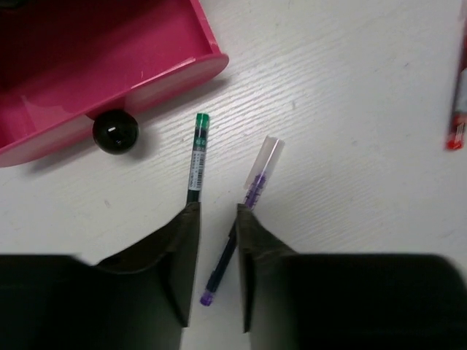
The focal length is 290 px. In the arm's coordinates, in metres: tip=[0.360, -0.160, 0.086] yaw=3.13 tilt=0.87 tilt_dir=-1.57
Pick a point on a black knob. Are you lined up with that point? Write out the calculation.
Black knob: pixel (115, 130)
Where the gripper would land if lowered vertically: (223, 197)
Error right in the picture: about -0.070 m
Error up in the picture: about 0.047 m
Picture right, in the arm's axes = (cos(yaw), sin(yaw)) = (cos(3.13), sin(3.13)) = (-1.000, 0.012)
Picture up, in the arm's axes = (-sin(yaw), cos(yaw)) = (-0.012, -1.000)
Move = error right * picture right + error up * picture up = -0.070 * (-1.000, 0.012) + 0.047 * (-0.012, -1.000) = (0.069, -0.048) m
New position = tip + move = (0.360, -0.160) + (0.069, -0.048) = (0.429, -0.208) m
Length of the move = sqrt(0.069^2 + (-0.048)^2) = 0.084 m
Lined up (within 0.02 m)? 0.084 >= 0.02, so no
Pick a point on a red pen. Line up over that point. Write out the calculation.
Red pen: pixel (454, 142)
Where the gripper would land if lowered vertically: (223, 197)
Error right in the picture: about 0.174 m
Error up in the picture: about 0.042 m
Picture right, in the arm's axes = (cos(yaw), sin(yaw)) = (cos(3.13), sin(3.13)) = (-1.000, 0.012)
Picture up, in the arm's axes = (-sin(yaw), cos(yaw)) = (-0.012, -1.000)
Move = error right * picture right + error up * picture up = 0.174 * (-1.000, 0.012) + 0.042 * (-0.012, -1.000) = (-0.175, -0.040) m
New position = tip + move = (0.360, -0.160) + (-0.175, -0.040) = (0.185, -0.200) m
Length of the move = sqrt((-0.175)^2 + (-0.040)^2) = 0.180 m
Already lined up (within 0.02 m)? 0.180 >= 0.02, so no
